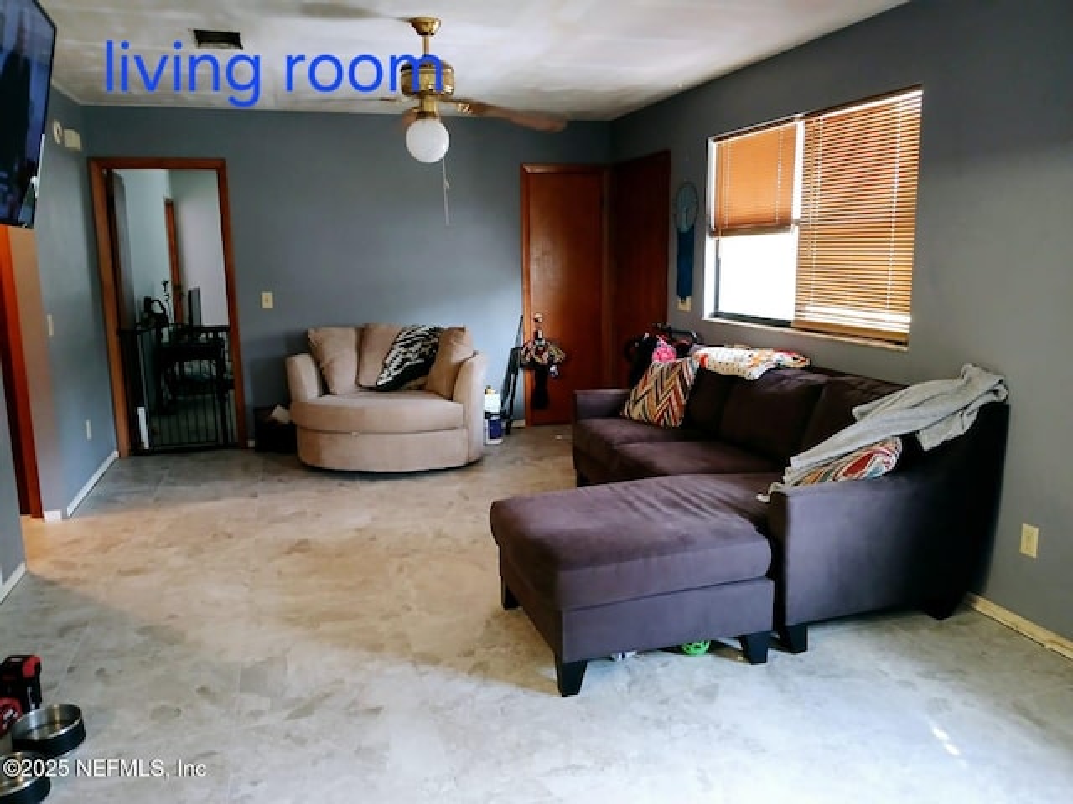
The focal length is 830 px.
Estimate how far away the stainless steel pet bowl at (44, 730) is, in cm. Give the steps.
Edges: (10, 731), (86, 731)
Actual size ≈ 21.4 cm
Size in pixels = 86 − 10 = 76 px
Distance = focal length × actual size ÷ size in pixels = 830 × 21.4 ÷ 76 = 233.7 cm
